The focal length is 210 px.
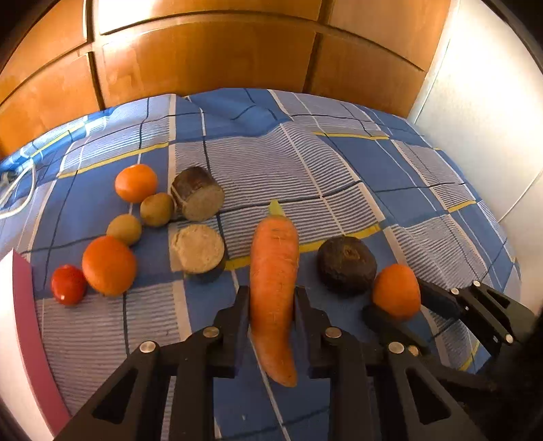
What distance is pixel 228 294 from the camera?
124 millimetres

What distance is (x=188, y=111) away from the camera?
0.227m

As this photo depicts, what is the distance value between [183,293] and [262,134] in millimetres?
192

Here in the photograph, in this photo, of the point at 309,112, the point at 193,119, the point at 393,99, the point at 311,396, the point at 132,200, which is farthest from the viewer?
the point at 393,99

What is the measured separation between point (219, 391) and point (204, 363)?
0.053 m

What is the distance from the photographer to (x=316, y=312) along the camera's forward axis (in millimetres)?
89

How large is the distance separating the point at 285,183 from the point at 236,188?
4.5cm

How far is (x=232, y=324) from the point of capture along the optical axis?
81 mm

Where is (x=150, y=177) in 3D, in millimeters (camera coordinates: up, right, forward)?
(37, -99, 150)

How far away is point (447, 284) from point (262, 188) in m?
0.193

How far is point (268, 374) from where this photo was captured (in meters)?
0.090

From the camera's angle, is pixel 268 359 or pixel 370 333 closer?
pixel 268 359

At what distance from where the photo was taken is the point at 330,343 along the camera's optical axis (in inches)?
2.67

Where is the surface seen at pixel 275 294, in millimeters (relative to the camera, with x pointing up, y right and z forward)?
(-38, 2, 104)

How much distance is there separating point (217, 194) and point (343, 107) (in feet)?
1.033

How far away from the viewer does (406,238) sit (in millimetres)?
157

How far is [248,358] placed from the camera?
10.0 centimetres

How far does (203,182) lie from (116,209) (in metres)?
0.091

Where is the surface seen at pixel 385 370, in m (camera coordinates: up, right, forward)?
(-0.054, 0.043, 0.054)

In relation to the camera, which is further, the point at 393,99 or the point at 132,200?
the point at 393,99

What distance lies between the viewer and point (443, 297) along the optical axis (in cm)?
10.2

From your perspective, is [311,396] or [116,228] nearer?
[311,396]

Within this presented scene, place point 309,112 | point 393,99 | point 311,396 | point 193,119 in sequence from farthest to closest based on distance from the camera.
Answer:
point 393,99
point 309,112
point 193,119
point 311,396
